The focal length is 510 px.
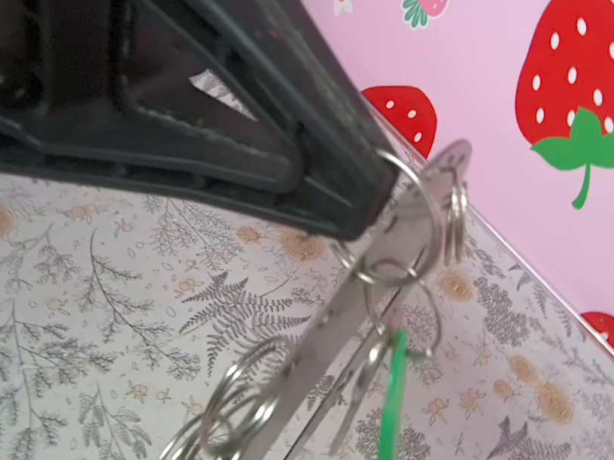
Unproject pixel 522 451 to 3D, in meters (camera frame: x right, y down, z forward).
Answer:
(0.192, 0.184, 0.428)

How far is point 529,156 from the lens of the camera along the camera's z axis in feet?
1.922

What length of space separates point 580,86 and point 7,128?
56.4 cm

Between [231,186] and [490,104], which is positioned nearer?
[231,186]

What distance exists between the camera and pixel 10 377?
1.265 ft

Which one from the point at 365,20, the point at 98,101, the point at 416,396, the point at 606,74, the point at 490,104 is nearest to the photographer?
the point at 98,101

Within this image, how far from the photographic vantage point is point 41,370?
39.2 cm

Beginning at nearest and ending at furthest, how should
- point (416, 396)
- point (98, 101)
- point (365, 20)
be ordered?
point (98, 101) → point (416, 396) → point (365, 20)

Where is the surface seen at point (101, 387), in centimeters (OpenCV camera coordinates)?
(-14.0, 10.4, 39.2)

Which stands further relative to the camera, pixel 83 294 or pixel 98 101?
pixel 83 294

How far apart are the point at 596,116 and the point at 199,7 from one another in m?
0.556

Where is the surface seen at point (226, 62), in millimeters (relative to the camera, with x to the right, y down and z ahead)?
(-11, -24, 80)

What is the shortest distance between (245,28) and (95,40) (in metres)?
0.037

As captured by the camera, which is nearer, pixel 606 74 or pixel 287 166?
pixel 287 166

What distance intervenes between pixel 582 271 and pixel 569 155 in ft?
0.434

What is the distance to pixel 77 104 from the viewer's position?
0.344ft

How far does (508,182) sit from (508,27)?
0.178 metres

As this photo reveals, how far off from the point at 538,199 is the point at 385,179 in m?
0.580

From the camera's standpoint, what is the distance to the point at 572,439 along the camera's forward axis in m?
0.446

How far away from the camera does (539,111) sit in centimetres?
56.1

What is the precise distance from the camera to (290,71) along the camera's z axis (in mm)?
77

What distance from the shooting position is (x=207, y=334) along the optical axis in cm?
43.9

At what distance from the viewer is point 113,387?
0.394 m
